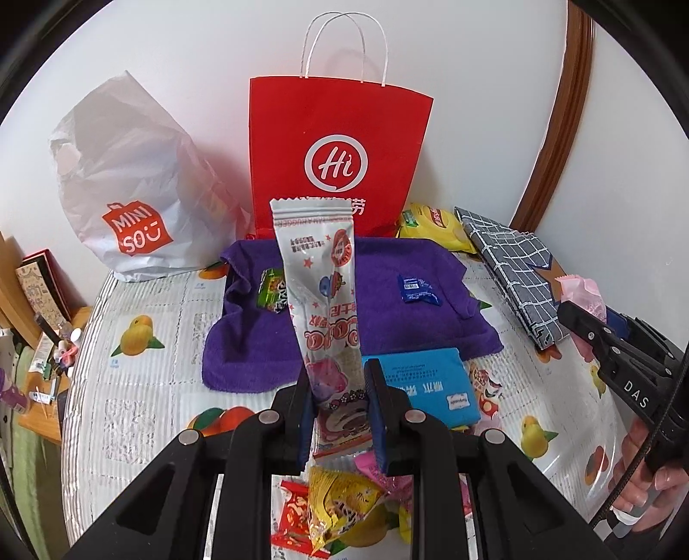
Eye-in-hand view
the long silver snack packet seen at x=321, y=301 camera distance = 9.1 cm
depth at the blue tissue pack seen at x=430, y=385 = 22.8 cm
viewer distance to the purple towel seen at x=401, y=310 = 36.0 cm
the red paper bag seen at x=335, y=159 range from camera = 31.1 cm
